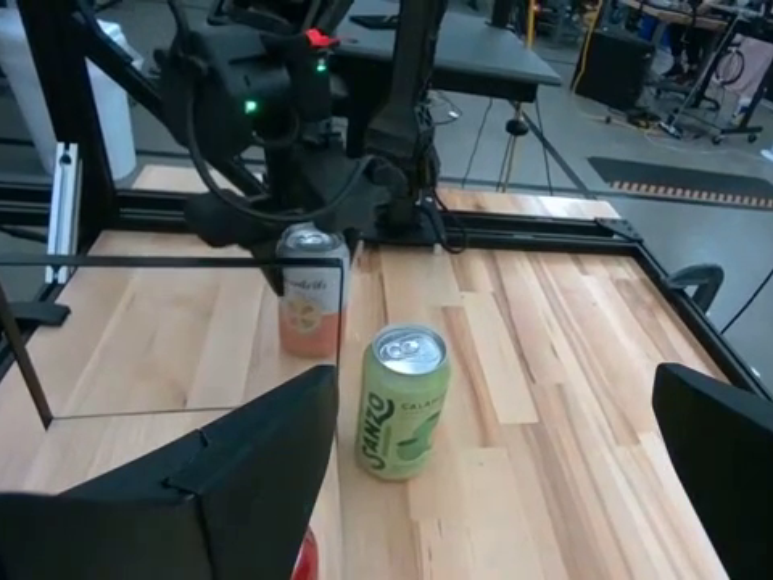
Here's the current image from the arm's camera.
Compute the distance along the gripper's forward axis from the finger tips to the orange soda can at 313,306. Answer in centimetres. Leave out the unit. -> 33.4
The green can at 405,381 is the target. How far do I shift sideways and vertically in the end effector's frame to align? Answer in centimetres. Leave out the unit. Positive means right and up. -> (-4.5, -12.7)
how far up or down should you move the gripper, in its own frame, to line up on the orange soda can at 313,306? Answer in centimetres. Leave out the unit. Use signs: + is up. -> -11.8
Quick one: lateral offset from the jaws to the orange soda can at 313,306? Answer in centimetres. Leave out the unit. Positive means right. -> -13.7
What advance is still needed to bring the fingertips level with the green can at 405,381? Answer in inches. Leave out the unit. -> 8.7
